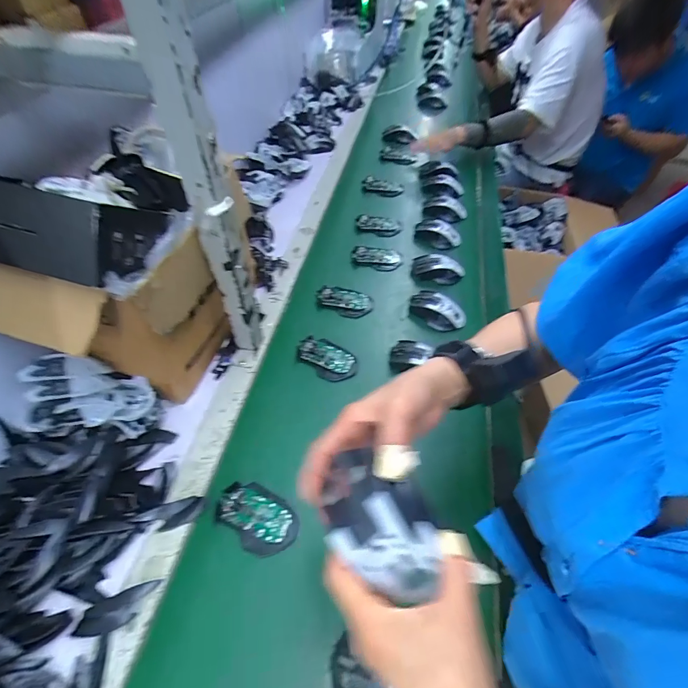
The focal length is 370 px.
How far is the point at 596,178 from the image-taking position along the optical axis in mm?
1650

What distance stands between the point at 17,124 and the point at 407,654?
0.728 metres

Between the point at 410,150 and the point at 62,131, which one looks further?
the point at 410,150

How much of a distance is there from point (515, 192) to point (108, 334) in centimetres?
131.5

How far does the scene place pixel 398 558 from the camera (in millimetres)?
254

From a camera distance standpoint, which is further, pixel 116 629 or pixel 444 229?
pixel 444 229

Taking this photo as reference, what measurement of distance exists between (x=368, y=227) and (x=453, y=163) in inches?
15.42

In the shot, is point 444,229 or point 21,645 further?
point 444,229

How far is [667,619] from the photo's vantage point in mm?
182

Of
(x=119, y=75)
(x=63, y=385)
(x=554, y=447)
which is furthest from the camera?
(x=63, y=385)

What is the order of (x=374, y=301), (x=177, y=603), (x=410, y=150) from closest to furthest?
(x=177, y=603), (x=374, y=301), (x=410, y=150)

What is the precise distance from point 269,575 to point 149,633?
0.491 feet

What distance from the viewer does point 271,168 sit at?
3.542 ft

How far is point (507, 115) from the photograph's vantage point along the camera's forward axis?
1.100m

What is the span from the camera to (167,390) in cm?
59.2

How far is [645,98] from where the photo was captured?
1502 mm

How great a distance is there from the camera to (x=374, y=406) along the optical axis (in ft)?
1.023

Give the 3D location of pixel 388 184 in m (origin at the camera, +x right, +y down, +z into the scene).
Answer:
(0.128, -0.457, 1.071)

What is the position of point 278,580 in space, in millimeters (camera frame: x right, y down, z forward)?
(-90, 326, 515)

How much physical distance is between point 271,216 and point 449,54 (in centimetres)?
129.0

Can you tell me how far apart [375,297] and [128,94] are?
20.32 inches

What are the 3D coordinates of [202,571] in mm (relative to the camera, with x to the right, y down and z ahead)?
(-188, 302, 497)

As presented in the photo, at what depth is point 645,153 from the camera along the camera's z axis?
1625mm
